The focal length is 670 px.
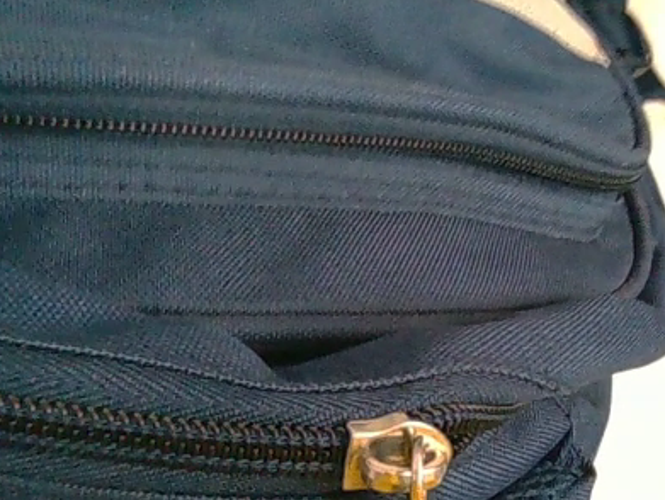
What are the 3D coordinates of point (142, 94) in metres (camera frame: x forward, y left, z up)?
(0.089, 0.023, 0.019)

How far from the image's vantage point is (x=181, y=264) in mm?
92

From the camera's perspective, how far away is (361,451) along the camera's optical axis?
0.257 ft

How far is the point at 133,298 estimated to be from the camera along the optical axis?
0.293 ft

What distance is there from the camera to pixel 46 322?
8.0 cm

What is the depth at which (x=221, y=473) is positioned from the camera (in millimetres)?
82

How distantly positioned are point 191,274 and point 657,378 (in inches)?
10.38

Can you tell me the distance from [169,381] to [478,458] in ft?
0.15

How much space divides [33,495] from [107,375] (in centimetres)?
1.6

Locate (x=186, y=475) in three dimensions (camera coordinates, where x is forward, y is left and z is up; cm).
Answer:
(8.1, 1.8, -2.7)

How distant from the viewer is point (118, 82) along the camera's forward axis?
0.09 meters

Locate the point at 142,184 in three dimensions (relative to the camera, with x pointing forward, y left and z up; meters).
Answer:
(0.092, 0.025, 0.008)

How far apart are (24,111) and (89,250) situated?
0.71 inches

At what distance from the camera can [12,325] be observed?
7.9 cm

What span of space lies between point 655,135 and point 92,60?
32.0cm

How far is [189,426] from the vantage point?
3.14 inches

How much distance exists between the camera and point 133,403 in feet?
0.26
